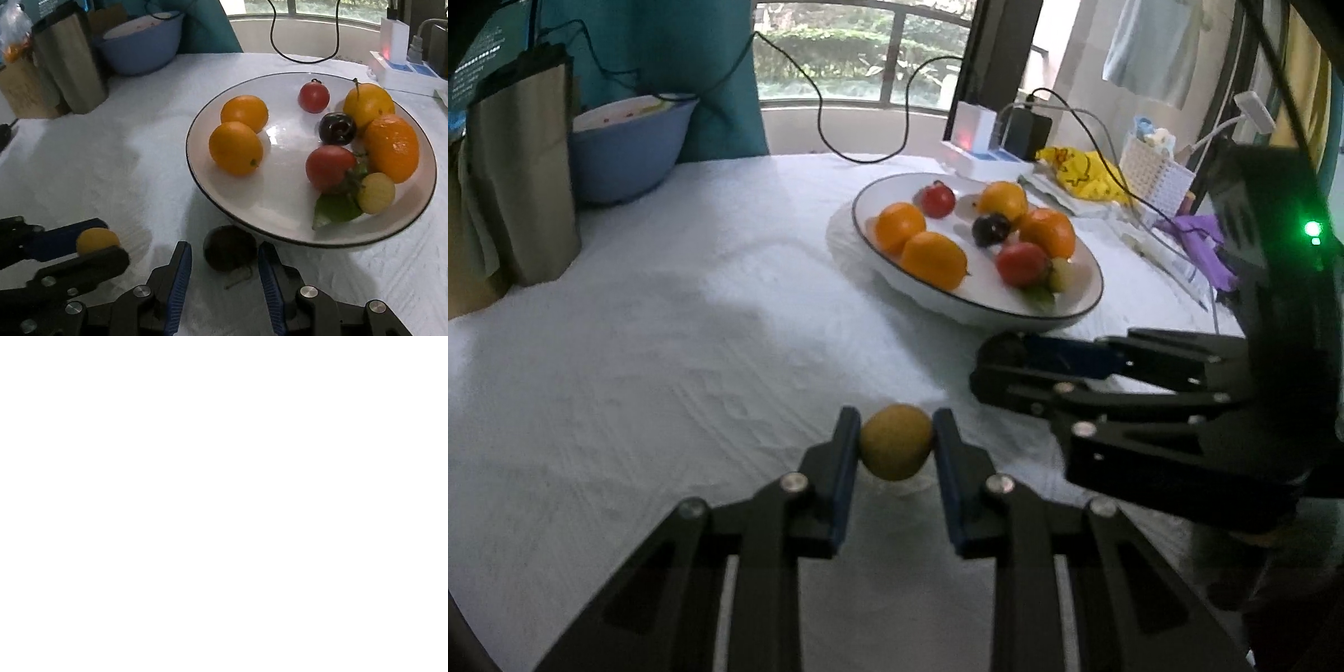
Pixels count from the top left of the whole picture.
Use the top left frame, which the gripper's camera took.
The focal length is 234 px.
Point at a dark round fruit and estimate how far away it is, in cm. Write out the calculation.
Location: (229, 247)
Edges: (203, 250), (256, 246)
Span in pixels = sqrt((256 - 203)^2 + (250 - 246)^2) = 53 px
Actual span: about 2.7 cm
Depth = focal length * actual span / span in pixels = 234 * 2.7 / 53 = 11.9 cm
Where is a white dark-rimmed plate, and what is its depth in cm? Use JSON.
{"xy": [414, 204], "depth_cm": 9.8}
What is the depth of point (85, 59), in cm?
24.4
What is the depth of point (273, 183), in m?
0.15
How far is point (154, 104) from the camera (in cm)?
26.3
